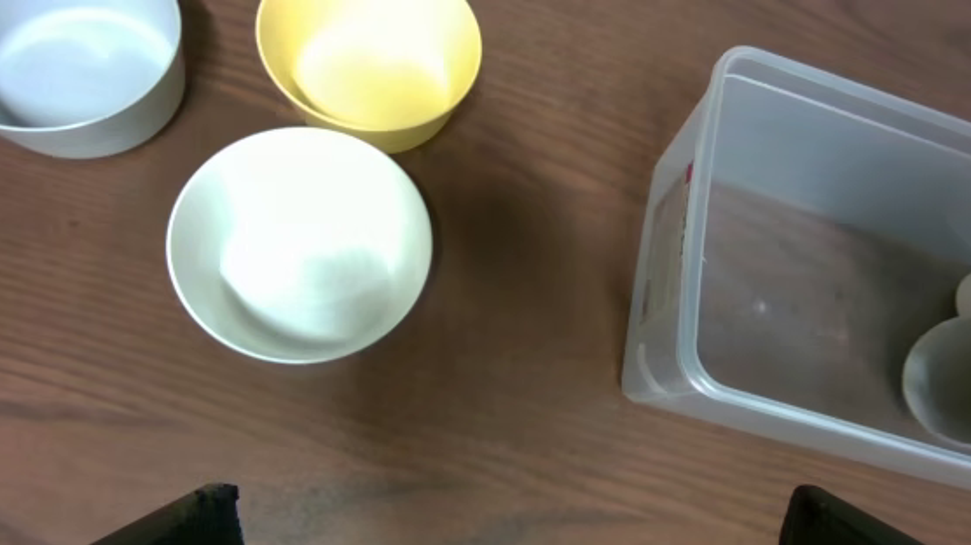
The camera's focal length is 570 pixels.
The horizontal and vertical correction to target the yellow cup at x=369, y=60 is 3.3 in left and 2.4 in up.
Measured against the claw, the white cup at x=299, y=238 lies left.
The approach depth from the fingertips to the yellow cup at x=369, y=60 is about 12.4 in.
Measured along the approach axis, the fingertips are short of the white cup at x=299, y=238 by 8.9 in.
